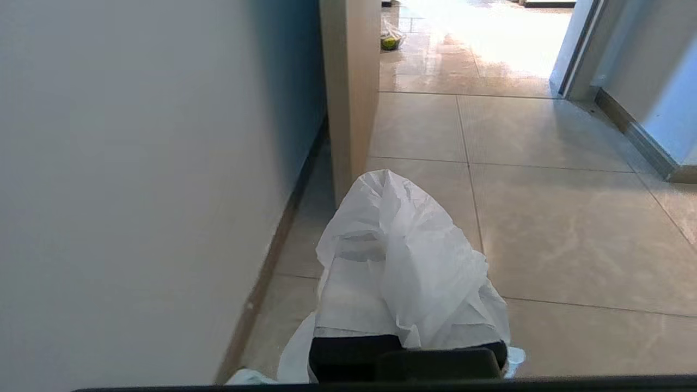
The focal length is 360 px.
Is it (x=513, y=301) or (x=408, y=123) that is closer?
(x=513, y=301)

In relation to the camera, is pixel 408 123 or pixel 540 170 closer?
pixel 540 170

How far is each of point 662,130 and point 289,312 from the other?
1.484 metres

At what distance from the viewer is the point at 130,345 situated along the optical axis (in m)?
0.481

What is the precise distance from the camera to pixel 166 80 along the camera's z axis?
510mm

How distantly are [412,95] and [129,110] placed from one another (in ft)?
5.190

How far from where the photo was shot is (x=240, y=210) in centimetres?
79.6

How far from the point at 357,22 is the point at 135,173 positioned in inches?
26.72

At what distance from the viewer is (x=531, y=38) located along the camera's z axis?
2496 mm

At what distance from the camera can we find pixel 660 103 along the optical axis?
133.5cm

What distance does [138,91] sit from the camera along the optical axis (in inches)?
17.95

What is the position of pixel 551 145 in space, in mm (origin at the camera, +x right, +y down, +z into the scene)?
(837, -232, 1459)

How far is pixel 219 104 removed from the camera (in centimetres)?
66.4

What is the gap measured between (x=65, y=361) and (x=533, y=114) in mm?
1834

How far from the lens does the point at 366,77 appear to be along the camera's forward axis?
1.212 meters

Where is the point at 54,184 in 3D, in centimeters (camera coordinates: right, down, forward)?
(-29.4, -1.7, 35.4)

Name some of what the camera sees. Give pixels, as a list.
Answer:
- trash bag [403,261]
